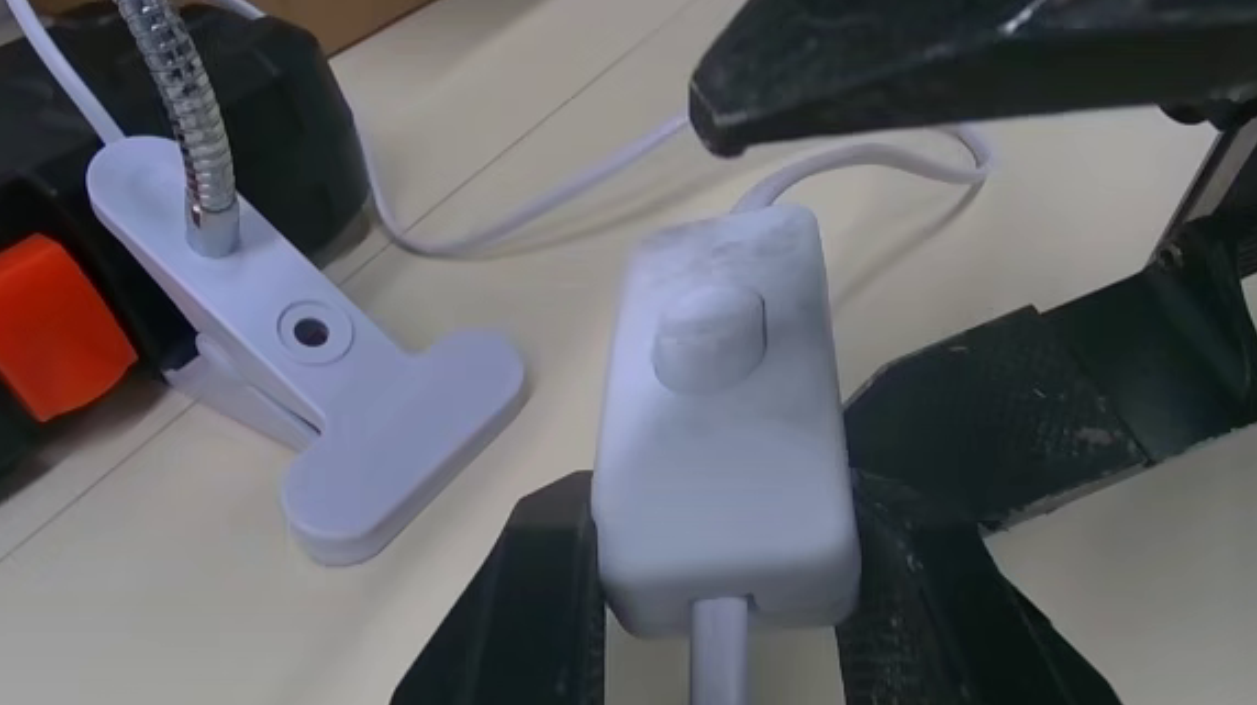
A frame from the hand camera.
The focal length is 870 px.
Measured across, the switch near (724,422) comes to 2.6 centimeters.
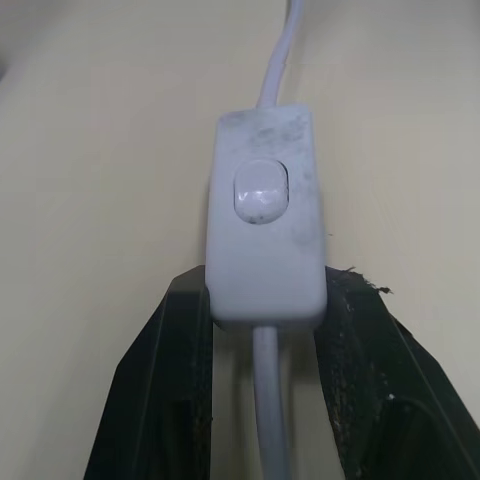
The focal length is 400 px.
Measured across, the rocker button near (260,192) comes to 1.2 centimeters.
